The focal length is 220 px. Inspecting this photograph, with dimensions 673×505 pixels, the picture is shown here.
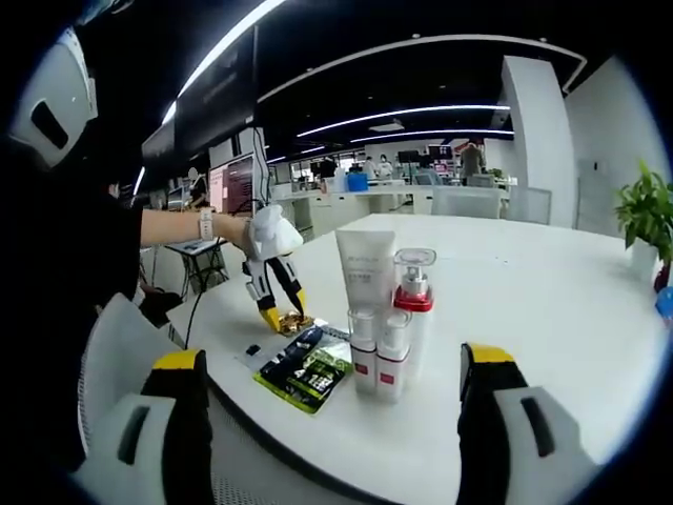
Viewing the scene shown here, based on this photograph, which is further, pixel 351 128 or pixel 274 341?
pixel 351 128

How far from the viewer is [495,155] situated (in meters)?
3.903

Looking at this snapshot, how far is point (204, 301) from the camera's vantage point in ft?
1.617

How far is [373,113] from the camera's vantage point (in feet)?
13.534

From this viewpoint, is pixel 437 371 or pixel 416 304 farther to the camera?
pixel 437 371

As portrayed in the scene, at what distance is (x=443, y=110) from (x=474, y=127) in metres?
1.068

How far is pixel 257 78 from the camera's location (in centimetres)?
43.4

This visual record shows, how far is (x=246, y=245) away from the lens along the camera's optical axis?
32.5 cm

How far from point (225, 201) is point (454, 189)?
1.221m

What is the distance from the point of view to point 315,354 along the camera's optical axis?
300 millimetres

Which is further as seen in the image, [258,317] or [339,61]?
[339,61]

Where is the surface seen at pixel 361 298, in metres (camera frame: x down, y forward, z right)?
(0.046, 0.216, 0.026)

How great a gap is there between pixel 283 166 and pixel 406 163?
3.069m

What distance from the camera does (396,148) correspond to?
5005 millimetres

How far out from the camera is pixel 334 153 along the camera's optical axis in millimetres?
5271

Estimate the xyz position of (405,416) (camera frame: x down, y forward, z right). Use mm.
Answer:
(179, 184, 77)

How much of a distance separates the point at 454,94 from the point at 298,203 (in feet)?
12.289

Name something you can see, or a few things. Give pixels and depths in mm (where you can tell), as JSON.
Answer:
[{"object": "red collar", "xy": [414, 303], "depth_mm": 184}, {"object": "white tube", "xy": [364, 276], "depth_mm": 211}, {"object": "green-leaved plant", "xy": [644, 210]}]
